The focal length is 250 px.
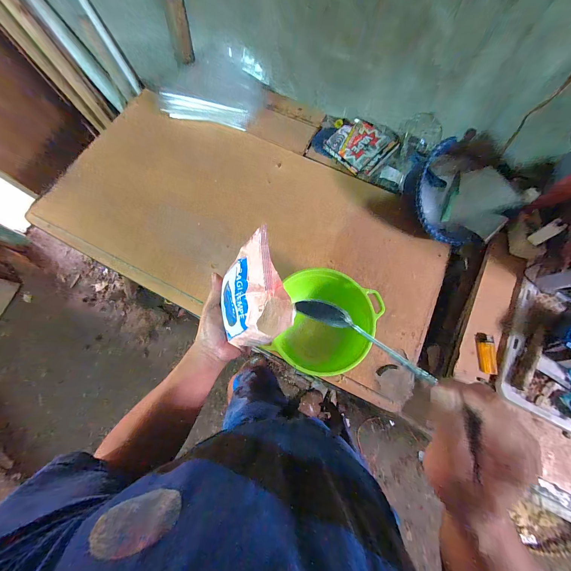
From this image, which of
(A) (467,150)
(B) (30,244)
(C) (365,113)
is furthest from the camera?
(B) (30,244)

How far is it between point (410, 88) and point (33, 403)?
2.12 m

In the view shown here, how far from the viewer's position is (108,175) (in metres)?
0.68

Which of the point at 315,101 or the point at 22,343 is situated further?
the point at 22,343

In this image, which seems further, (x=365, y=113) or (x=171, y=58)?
(x=171, y=58)

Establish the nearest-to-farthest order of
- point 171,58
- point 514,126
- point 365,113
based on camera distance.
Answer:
point 514,126 < point 365,113 < point 171,58

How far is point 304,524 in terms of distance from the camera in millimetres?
223

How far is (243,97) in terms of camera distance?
0.86m

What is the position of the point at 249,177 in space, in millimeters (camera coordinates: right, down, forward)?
(-102, -307, 717)

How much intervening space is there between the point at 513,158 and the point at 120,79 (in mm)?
1509

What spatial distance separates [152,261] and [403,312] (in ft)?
2.08

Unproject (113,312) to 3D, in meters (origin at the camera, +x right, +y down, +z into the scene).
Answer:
(-1.007, 0.158, 1.482)

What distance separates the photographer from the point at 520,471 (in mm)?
174

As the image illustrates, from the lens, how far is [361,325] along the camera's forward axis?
513 millimetres

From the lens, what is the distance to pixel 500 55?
506 mm

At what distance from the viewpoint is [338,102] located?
2.516ft

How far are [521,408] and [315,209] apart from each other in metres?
0.63

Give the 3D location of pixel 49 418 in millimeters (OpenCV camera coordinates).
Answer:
(-1278, 721, 1367)

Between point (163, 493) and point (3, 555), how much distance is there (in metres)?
0.09

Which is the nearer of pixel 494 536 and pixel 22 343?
pixel 494 536

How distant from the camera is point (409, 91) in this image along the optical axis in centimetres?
63.6

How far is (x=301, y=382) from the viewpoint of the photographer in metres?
1.28

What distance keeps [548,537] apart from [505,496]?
158.3 centimetres
